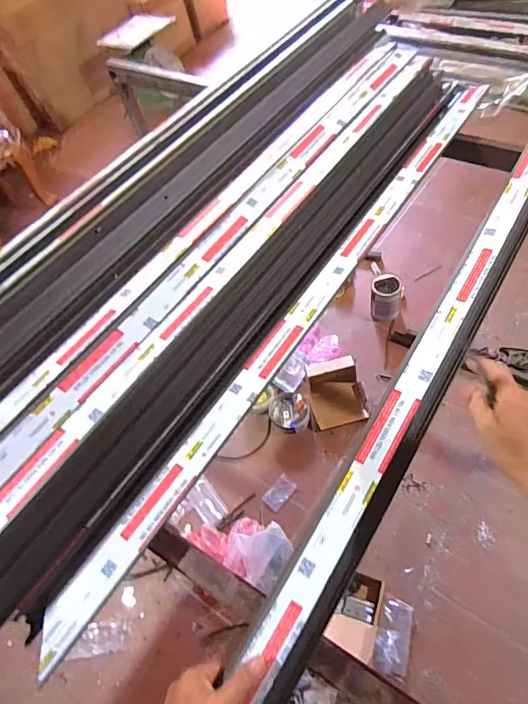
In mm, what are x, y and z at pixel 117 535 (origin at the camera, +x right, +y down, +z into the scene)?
(-196, 248, 602)

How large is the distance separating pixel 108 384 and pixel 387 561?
1.077 m

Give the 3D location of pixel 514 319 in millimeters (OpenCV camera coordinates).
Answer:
(1021, -134, 1677)

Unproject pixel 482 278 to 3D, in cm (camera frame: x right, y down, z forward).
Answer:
(35.3, -11.9, 67.1)

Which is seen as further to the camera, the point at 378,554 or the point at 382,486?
the point at 378,554

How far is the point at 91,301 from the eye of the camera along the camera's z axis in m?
0.861

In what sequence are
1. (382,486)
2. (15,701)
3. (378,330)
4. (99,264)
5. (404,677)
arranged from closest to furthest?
(382,486), (99,264), (404,677), (15,701), (378,330)

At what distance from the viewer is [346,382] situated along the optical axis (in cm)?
157.9

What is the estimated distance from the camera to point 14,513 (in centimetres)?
56.2

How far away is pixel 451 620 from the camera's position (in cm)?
117.6

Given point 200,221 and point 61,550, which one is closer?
point 61,550

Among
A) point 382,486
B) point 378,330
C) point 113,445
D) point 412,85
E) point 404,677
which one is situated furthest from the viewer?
point 378,330

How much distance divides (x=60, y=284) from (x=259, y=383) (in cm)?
44.6

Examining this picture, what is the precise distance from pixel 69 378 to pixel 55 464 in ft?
0.413

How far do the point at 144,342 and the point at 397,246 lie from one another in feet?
5.273

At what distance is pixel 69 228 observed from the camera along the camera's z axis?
3.082ft

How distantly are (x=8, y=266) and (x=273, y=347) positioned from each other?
547mm

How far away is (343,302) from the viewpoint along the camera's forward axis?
1946 millimetres

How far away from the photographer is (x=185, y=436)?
2.207 feet

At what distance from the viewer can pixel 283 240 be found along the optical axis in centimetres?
80.1

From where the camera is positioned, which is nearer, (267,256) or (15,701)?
(267,256)

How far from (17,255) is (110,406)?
1.512 ft

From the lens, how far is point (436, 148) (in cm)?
97.4
